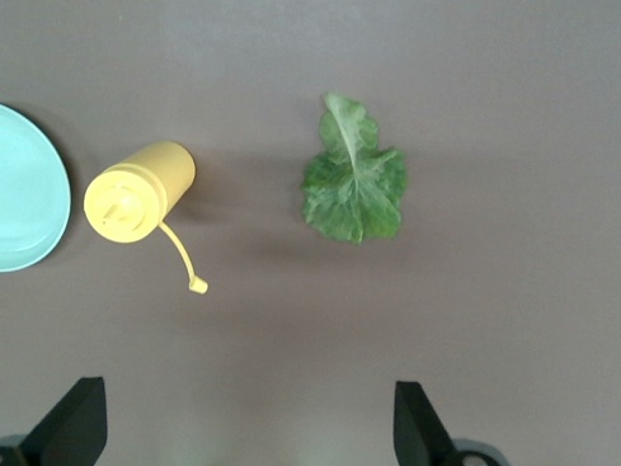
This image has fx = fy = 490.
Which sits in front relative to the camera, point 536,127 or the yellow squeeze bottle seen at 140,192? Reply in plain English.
The yellow squeeze bottle seen at 140,192 is closest.
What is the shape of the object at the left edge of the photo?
It appears to be round.
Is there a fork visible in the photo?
No, there is no fork visible in the photo.
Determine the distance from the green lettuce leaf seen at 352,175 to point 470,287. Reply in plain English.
Straight line: 8.0 inches.
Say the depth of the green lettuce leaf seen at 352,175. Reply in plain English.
Somewhere near 21.0 inches.
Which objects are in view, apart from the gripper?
A plate, a squeeze bottle and a leaf.
